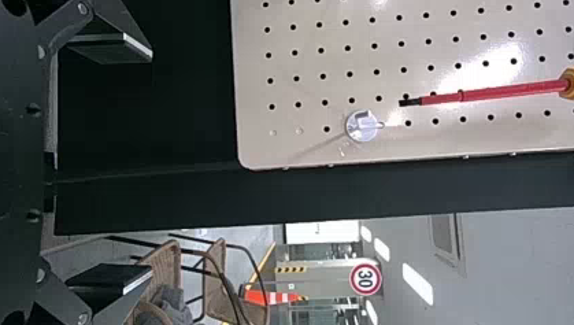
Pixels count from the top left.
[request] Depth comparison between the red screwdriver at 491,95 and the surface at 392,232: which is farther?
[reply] the surface at 392,232
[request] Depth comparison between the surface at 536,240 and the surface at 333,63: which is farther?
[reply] the surface at 536,240
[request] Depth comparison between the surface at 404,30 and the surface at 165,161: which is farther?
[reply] the surface at 165,161
